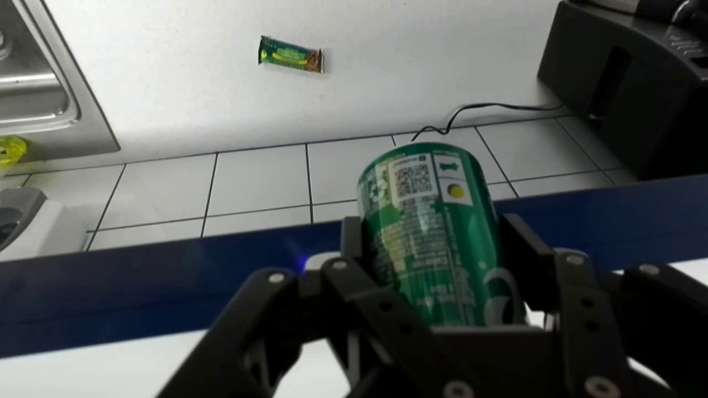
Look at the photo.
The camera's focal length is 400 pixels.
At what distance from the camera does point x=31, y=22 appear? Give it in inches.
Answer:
about 27.2 inches
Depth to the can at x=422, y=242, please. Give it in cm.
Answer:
about 13.8 centimeters
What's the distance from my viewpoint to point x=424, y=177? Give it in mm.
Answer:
about 153 millimeters
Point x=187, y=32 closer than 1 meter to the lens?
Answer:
yep
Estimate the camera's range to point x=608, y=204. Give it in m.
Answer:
about 0.295 meters
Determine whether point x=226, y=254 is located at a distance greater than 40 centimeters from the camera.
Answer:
nope
